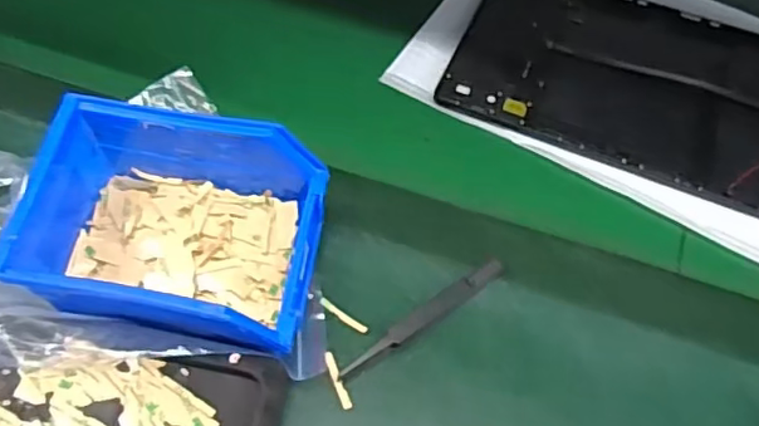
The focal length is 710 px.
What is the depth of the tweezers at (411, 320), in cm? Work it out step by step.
Edge pixels: (338, 375), (501, 263)
Real size parallel to the image plane ≈ 10.8 cm
Size in pixels = √((501 - 338)² + (375 - 263)²) = 198 px
Depth = focal length × real size / size in pixels = 710 × 10.8 / 198 = 38.7 cm
